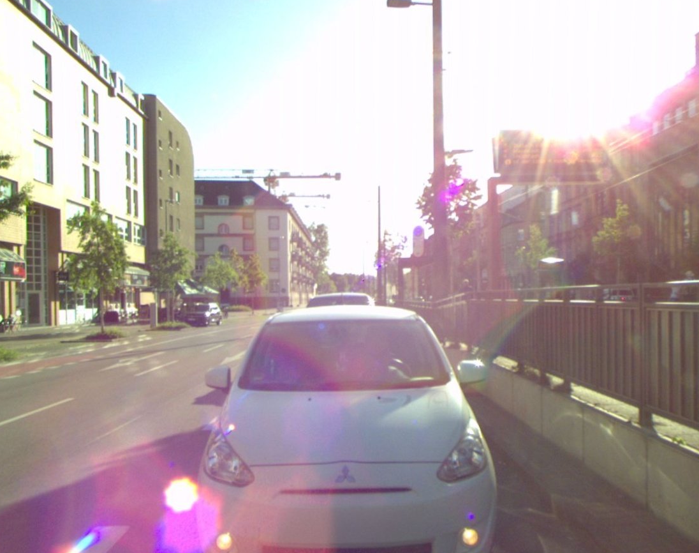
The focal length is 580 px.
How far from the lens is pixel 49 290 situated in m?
35.3

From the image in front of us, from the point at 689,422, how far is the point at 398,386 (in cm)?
201

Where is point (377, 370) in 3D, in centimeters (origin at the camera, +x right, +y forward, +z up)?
(23, 455, -75)

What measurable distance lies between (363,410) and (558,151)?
6519 mm

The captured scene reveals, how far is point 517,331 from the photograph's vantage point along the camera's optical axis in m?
6.71

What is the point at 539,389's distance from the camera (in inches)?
227

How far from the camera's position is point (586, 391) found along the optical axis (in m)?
4.86

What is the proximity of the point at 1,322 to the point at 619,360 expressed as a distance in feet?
106

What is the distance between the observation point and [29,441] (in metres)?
7.29

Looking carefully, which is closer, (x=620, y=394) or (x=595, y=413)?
(x=620, y=394)

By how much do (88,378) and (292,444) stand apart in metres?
11.9

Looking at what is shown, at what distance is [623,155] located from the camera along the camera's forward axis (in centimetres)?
5757

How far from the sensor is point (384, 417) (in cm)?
327

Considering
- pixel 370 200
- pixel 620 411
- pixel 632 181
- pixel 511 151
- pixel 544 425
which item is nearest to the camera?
pixel 620 411

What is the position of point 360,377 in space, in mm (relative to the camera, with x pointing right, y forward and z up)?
(114, 5570, -978)

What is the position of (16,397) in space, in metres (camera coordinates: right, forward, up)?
(-6.35, 10.94, -2.32)

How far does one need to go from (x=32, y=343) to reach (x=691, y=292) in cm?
2602

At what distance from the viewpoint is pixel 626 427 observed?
171 inches

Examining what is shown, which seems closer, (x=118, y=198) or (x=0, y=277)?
(x=0, y=277)

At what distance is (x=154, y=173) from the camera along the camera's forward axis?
51827mm

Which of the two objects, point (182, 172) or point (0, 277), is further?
point (182, 172)

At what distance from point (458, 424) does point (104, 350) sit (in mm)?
21116

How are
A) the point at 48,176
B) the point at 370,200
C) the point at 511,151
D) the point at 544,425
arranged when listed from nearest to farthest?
the point at 544,425 → the point at 511,151 → the point at 48,176 → the point at 370,200
